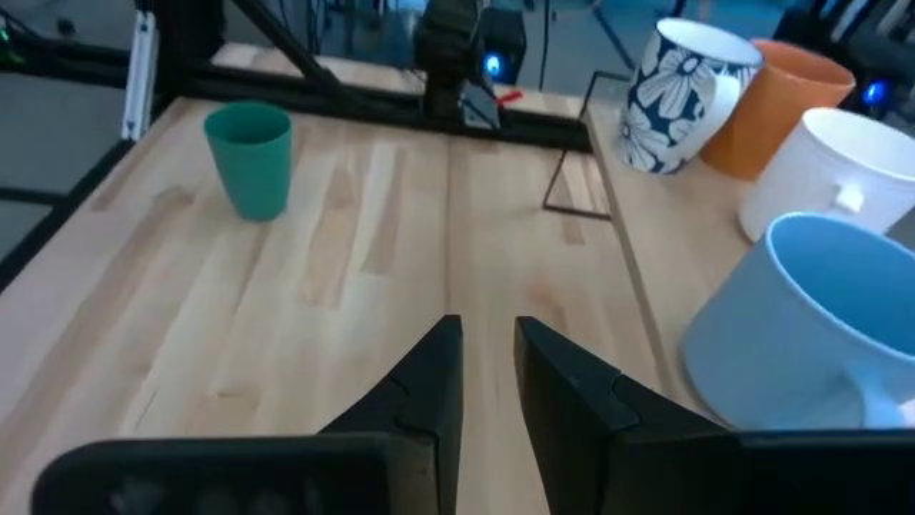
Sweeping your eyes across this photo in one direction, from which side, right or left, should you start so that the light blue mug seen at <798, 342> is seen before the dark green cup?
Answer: right
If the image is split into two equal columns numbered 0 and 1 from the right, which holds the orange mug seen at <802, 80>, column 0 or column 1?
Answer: column 0
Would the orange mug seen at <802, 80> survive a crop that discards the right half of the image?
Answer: no
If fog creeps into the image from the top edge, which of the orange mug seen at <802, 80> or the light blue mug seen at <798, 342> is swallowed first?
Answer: the orange mug
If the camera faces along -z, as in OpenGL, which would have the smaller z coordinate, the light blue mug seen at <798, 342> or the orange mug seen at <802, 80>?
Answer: the orange mug
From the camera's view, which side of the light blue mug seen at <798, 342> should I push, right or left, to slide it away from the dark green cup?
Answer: left
